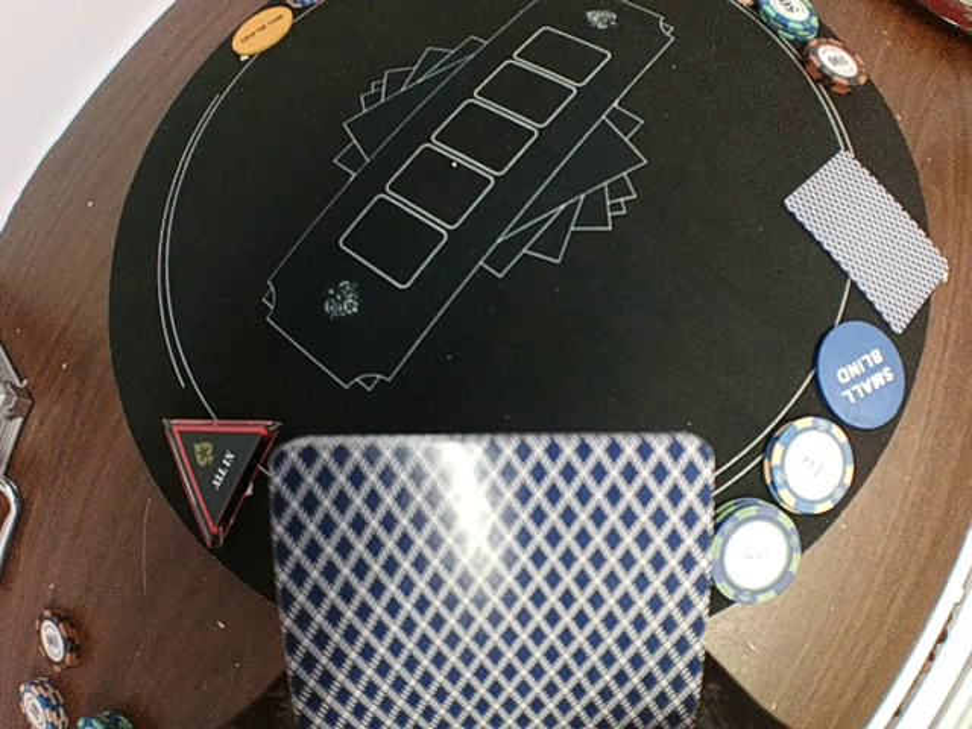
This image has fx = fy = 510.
- What two moves in the plane at right angles to the fingers would put the TCP in line with the blue disc near x=858, y=363?
a. right 16 cm, up 2 cm
b. left 16 cm, up 2 cm
- a.
- need to line the fingers up with the red triangle marker near x=220, y=454, which way, left or right?
a. right
b. left
- b.
- In the direction the gripper is pointing, how far off is the red triangle marker near x=220, y=454?
a. 46 cm
b. 18 cm
c. 12 cm
d. 29 cm
- c.
- Tell me whether the jaws would still fall short of the blue disc near x=858, y=363 once pushed 4.5 cm along their axis.
a. Yes
b. No
- a.
